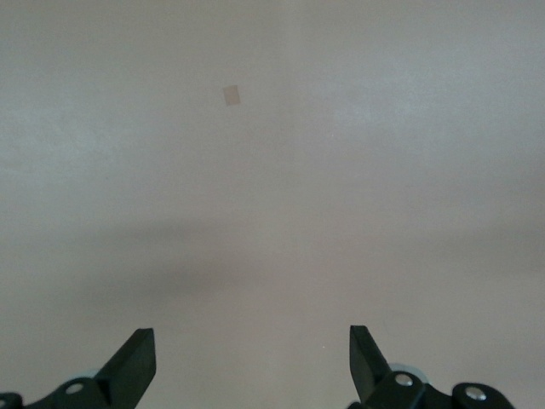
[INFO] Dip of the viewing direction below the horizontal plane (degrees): 81
